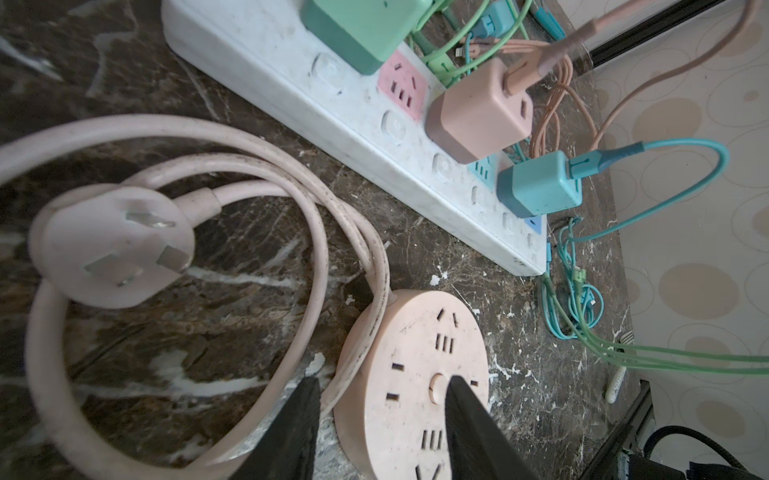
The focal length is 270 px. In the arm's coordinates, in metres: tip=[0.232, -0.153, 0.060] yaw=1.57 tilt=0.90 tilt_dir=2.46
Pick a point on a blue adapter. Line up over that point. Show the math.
Blue adapter: pixel (540, 185)
Spot straight below the gripper: (336, 376)
Gap right in the picture ≈ 0.134 m
Gap up in the picture ≈ 0.101 m
Picture right, in the arm's axes = (cos(yaw), sin(yaw)) = (cos(1.57), sin(1.57)) = (0.001, 1.000)
Picture up, in the arm's axes = (-sin(yaw), cos(yaw)) = (-1.000, 0.001)
Move = gap right * picture right + gap up * picture up = 0.134 * (0.001, 1.000) + 0.101 * (-1.000, 0.001) = (-0.101, 0.134) m
New position = tip + move = (0.232, -0.153) + (-0.101, 0.134) = (0.131, -0.019) m
Length of the move = sqrt((-0.101)^2 + 0.134^2) = 0.168 m
Lined up before the move (within 0.02 m)? 0.168 >= 0.02, so no
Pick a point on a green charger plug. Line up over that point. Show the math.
Green charger plug: pixel (361, 29)
Spot straight below the gripper: (336, 376)
Gap right in the picture ≈ -0.008 m, after correcting for the viewing angle (in raw pixels, the point is right of the landing spot)
Gap up in the picture ≈ 0.138 m
Picture right, in the arm's axes = (cos(yaw), sin(yaw)) = (cos(1.57), sin(1.57)) = (0.001, 1.000)
Picture up, in the arm's axes = (-sin(yaw), cos(yaw)) = (-1.000, 0.001)
Move = gap right * picture right + gap up * picture up = -0.008 * (0.001, 1.000) + 0.138 * (-1.000, 0.001) = (-0.138, -0.008) m
New position = tip + move = (0.232, -0.153) + (-0.138, -0.008) = (0.094, -0.161) m
Length of the move = sqrt((-0.138)^2 + (-0.008)^2) = 0.138 m
Lined up before the move (within 0.02 m)? 0.138 >= 0.02, so no
